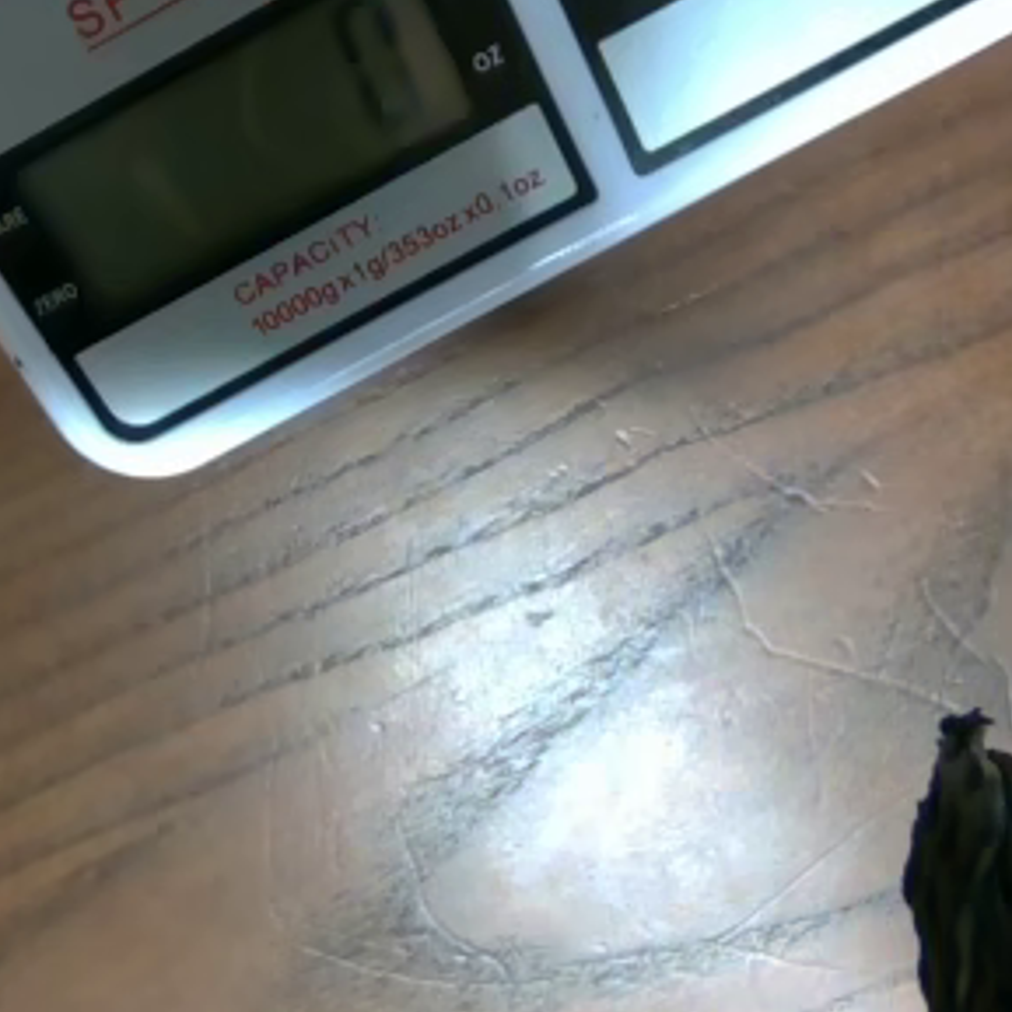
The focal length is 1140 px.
1. How long is the display @ (197, 173) in actual size?
51 millimetres
2. dist the display @ (197, 173) to the scale @ (285, 50)?
18 millimetres
3. Planning a pinch grasp on the display @ (197, 173): how wide is it?
21 millimetres
